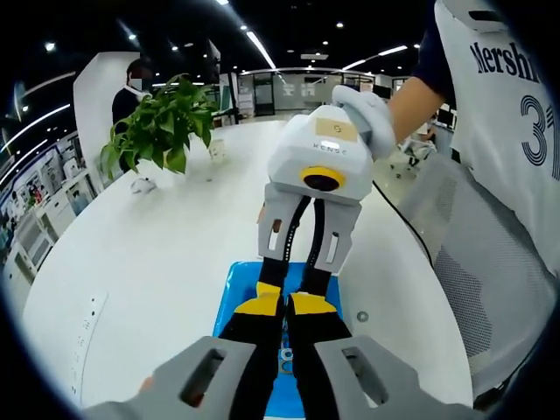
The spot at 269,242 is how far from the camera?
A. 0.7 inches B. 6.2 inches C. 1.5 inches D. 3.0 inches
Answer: B
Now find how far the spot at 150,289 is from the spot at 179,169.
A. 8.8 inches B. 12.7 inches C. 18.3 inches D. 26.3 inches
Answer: B
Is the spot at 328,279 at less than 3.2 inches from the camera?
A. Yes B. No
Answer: B
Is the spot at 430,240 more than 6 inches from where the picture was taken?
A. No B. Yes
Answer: B
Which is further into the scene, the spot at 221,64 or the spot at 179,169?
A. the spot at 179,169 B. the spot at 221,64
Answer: B
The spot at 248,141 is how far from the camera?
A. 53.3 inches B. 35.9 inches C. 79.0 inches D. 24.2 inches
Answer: B
